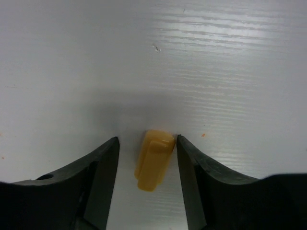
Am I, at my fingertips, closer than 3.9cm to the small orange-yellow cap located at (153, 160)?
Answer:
Yes.
